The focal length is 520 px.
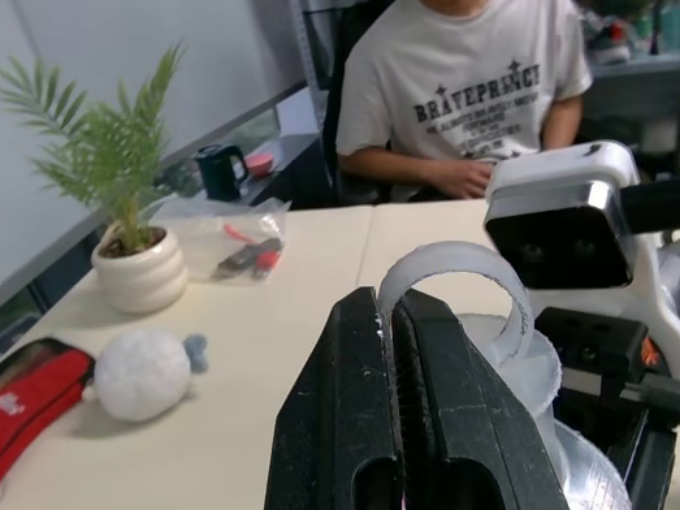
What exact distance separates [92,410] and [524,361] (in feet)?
1.503

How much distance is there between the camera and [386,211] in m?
0.733

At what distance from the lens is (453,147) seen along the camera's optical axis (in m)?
1.083

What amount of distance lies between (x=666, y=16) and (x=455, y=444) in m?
1.720

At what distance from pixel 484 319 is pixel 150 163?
520 millimetres

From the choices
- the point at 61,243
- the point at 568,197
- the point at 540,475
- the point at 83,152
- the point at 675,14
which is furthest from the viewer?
the point at 675,14

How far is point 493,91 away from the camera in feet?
3.404

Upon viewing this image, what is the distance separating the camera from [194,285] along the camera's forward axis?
62.4cm

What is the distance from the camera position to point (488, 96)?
3.419ft

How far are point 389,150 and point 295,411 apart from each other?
1099 millimetres

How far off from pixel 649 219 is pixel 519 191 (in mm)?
39

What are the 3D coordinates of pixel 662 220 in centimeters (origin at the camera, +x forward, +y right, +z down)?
(15.8, 9.8, -1.0)

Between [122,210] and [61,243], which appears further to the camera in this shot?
[61,243]

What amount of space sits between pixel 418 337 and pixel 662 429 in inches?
4.99

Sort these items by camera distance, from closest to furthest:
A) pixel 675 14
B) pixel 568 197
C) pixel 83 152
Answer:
pixel 568 197 < pixel 83 152 < pixel 675 14

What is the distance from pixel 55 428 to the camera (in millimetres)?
444

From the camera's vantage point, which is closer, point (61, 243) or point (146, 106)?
point (146, 106)

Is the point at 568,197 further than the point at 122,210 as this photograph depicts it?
No

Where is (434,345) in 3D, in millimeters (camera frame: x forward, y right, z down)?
(76, 14, 13)

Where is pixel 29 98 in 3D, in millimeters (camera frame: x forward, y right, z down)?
(497, -301, -152)

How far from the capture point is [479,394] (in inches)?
2.69

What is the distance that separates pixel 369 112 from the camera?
1.084 metres

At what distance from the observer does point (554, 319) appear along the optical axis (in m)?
0.182
